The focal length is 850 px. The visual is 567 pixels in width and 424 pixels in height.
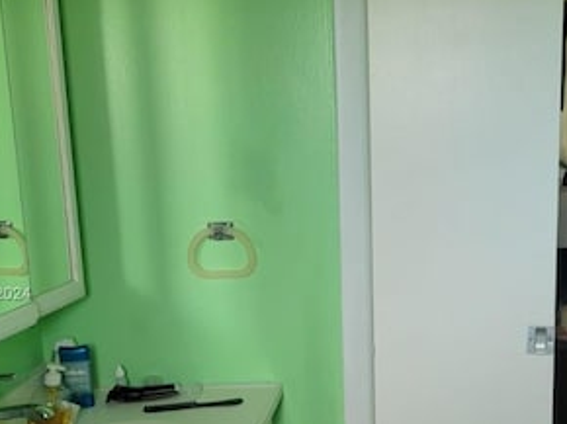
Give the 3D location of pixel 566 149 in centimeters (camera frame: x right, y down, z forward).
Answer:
(118, -27, 347)

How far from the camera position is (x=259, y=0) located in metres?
1.97

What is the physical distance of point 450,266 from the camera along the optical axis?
1976mm

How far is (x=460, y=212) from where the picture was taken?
1953 mm

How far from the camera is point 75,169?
2.10 metres

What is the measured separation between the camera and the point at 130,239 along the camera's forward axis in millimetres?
2097

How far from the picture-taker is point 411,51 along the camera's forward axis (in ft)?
6.38

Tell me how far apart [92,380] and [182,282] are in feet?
1.10

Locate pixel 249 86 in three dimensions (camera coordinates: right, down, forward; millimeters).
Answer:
(-73, -282, 1998)

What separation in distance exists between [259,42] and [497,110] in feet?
1.84

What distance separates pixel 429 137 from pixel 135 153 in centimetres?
68

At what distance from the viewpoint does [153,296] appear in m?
2.10

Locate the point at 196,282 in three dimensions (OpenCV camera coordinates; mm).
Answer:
(-205, 171, 2074)

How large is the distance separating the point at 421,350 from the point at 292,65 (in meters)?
0.73

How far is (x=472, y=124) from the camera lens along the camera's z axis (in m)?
1.93

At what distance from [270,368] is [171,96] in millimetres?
681

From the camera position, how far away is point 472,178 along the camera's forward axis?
1.94 metres

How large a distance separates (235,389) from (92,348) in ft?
1.20
